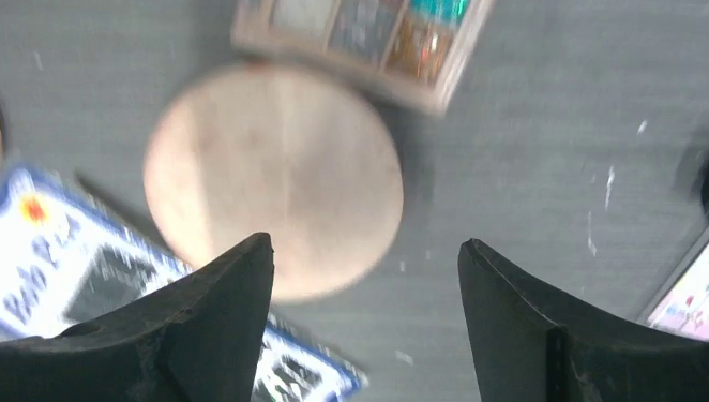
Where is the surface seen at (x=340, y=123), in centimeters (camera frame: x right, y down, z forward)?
(-0.4, -2.5, 14.9)

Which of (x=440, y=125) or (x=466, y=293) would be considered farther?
(x=440, y=125)

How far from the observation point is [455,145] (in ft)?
0.543

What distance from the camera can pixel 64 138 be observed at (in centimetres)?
16.6

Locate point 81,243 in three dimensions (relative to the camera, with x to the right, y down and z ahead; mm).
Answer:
(-106, 17, 185)

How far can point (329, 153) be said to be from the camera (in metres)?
0.154

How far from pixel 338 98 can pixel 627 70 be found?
0.099 m

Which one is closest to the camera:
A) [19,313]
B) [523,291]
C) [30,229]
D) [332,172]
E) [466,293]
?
[523,291]

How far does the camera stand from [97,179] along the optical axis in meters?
0.173

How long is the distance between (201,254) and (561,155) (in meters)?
0.137

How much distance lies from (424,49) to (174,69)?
8.3cm

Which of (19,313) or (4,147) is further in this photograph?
(19,313)

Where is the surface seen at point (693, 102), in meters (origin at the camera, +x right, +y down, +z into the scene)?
(0.120, -0.035, 0.157)

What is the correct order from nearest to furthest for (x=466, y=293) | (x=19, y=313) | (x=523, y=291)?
(x=523, y=291), (x=466, y=293), (x=19, y=313)

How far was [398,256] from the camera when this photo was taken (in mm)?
188

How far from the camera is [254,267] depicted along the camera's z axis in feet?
0.421

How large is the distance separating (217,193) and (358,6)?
7.7 cm

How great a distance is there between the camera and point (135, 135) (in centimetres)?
16.5

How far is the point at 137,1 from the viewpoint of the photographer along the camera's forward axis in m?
0.145

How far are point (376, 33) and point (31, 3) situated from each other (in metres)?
0.108

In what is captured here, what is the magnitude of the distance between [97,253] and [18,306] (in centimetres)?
4.9

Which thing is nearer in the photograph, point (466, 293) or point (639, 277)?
point (466, 293)

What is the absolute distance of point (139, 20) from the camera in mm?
148
